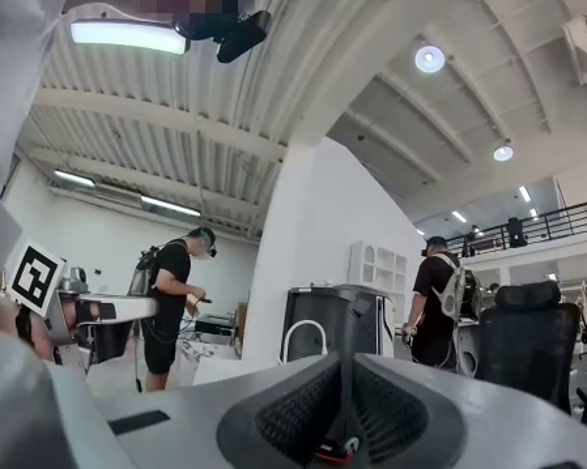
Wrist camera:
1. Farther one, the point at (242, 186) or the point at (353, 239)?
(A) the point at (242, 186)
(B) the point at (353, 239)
A
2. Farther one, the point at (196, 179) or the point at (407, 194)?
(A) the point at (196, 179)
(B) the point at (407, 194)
B
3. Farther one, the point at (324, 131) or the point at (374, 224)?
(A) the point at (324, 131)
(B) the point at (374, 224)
B
